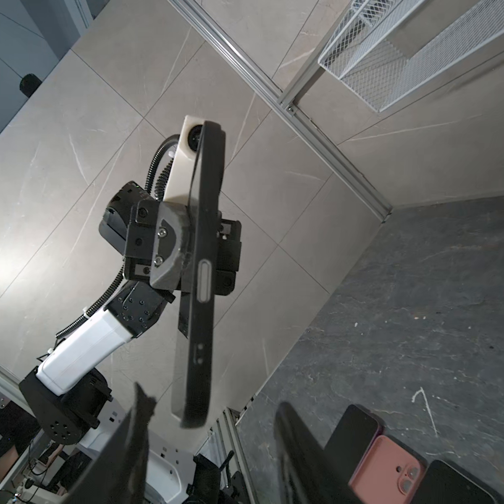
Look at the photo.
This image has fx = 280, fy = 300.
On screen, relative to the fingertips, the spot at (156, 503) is lower.
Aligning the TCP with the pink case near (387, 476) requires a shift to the right.
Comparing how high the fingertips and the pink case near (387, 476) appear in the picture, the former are higher.
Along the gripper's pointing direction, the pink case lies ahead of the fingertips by 0.15 metres.
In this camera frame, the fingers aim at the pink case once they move down.
